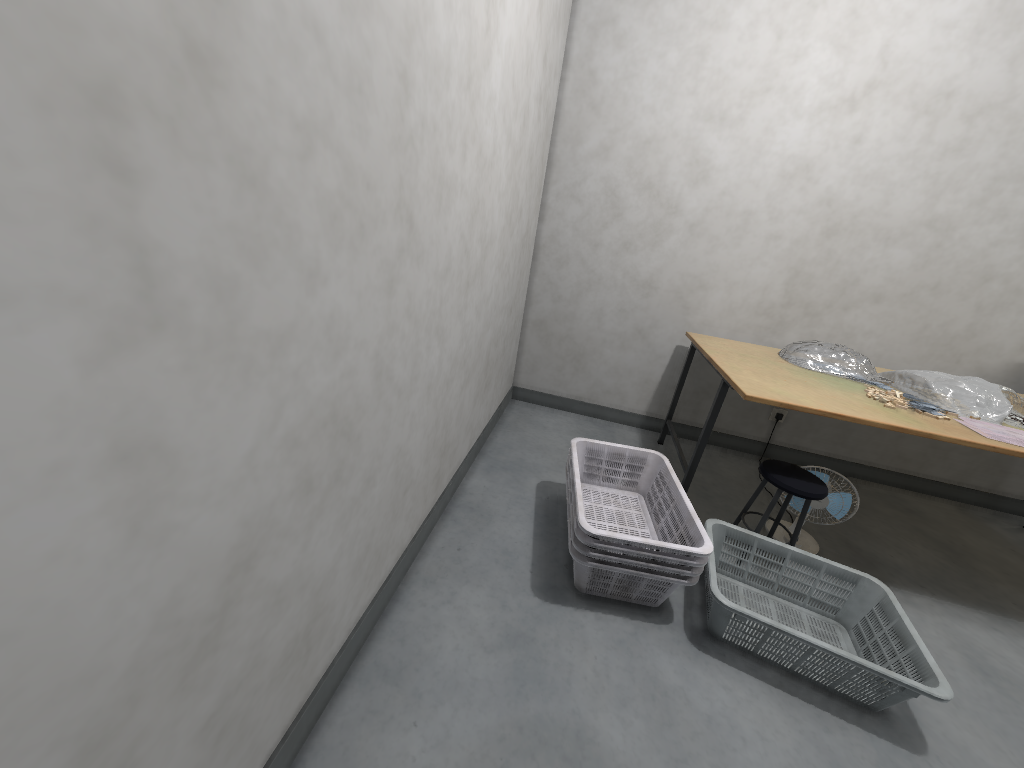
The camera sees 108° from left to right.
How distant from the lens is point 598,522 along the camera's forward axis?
1.452 metres

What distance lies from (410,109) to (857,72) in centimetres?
225.8

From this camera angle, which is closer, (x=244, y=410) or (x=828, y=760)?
(x=244, y=410)

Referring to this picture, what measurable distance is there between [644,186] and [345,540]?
2.209 metres

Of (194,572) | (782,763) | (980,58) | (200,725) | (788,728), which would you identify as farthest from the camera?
(980,58)

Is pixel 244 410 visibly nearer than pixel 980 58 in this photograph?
Yes

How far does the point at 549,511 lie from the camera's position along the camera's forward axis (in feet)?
5.416

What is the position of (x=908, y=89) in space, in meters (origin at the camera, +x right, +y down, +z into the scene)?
(1.824, -1.355, 1.705)

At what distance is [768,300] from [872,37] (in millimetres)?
1187

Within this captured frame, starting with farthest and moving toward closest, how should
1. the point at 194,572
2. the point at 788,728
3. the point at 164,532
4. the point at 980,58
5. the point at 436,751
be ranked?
the point at 980,58
the point at 788,728
the point at 436,751
the point at 194,572
the point at 164,532

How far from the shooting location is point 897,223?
6.158 ft

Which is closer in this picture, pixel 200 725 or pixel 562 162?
pixel 200 725

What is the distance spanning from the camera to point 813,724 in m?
1.017

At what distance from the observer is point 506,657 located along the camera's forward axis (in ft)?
3.484

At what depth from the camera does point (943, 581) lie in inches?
63.05

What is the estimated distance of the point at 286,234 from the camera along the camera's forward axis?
1.653 feet

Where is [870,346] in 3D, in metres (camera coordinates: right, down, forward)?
(2.018, -0.211, 2.087)

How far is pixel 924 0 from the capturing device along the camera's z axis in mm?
1602

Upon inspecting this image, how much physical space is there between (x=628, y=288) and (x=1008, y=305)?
1.865 meters

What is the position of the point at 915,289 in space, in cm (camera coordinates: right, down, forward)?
(212.5, -49.8, 195.2)

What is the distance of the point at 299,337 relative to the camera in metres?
0.568

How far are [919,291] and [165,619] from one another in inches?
121.02

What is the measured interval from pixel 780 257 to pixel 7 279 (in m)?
2.630
